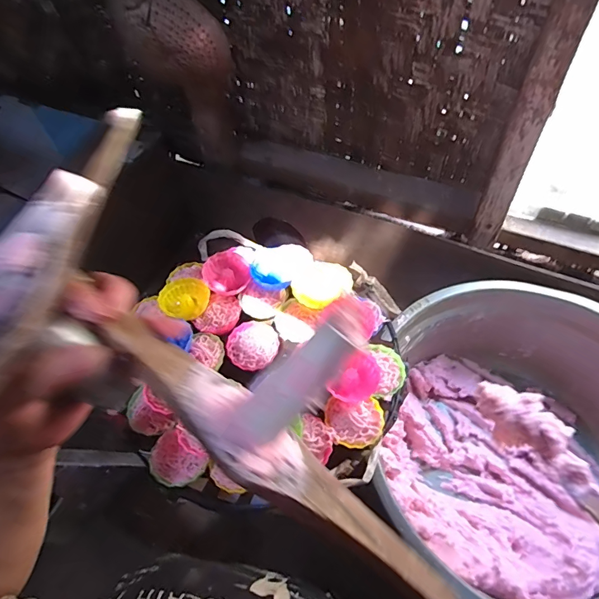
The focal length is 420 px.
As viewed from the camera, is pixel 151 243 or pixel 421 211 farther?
pixel 151 243

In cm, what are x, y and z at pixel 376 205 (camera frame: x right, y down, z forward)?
(14.6, -17.7, 78.8)

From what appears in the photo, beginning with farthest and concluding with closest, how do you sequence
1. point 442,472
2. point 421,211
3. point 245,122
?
point 245,122, point 421,211, point 442,472

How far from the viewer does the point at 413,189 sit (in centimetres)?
74.8

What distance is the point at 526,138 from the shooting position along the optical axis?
559mm

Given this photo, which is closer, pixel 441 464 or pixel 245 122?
pixel 441 464

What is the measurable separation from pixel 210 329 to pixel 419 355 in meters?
0.336

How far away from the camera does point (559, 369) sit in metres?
0.662

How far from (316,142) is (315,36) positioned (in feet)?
0.637

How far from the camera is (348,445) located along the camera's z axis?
0.423 meters

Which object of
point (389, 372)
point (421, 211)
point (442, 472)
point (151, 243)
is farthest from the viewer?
point (151, 243)

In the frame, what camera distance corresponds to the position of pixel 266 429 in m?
0.230

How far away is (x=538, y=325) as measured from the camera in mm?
634

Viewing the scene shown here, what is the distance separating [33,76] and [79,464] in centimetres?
100.3

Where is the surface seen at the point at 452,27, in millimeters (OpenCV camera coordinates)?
(218, -387, 596)

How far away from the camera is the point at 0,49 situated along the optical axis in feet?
3.501

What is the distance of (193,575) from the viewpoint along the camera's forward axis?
0.320 meters

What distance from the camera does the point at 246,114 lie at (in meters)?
0.908

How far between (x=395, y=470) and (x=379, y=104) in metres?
0.602

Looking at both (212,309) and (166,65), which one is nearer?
(212,309)

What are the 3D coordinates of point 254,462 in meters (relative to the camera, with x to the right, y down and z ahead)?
(-0.024, 0.088, 0.226)

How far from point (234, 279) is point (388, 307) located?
23.8 centimetres

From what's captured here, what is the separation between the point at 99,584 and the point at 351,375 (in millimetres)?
458
